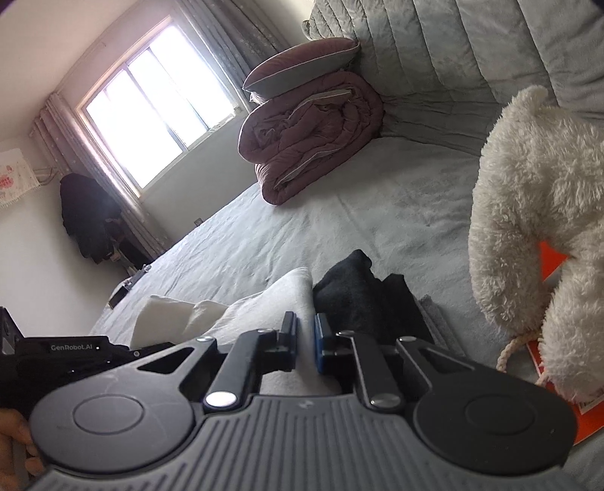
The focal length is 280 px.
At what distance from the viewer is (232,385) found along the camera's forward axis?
0.201 ft

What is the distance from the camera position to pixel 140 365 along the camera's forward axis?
0.218 feet

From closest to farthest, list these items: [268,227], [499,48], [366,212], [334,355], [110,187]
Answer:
[334,355] → [499,48] → [366,212] → [268,227] → [110,187]

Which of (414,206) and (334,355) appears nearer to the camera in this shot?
(334,355)

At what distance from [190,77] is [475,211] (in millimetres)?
2842

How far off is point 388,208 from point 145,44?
9.728ft

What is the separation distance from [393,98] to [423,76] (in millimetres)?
244

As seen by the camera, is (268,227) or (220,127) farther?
(220,127)

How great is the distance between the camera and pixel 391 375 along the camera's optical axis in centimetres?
6.6

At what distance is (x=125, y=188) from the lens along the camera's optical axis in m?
2.38

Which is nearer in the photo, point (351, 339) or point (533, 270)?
point (351, 339)

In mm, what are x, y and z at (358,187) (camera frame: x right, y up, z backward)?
(124, 145, -622)

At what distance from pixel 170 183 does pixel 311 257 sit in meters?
2.46

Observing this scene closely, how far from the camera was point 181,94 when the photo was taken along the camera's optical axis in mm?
2229

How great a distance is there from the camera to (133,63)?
1978 millimetres

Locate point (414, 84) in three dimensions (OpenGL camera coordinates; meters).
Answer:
(0.263, 0.394, -0.543)

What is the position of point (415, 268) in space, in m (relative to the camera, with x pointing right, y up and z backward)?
(0.137, -0.022, -0.327)

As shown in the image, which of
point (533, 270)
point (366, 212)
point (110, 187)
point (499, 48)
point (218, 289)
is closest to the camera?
point (533, 270)

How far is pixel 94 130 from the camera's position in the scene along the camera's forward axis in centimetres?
215.3

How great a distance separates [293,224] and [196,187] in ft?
7.02

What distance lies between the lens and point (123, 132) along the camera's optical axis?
228.2 cm

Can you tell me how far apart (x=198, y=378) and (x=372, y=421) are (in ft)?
0.16

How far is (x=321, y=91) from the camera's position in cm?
79.9
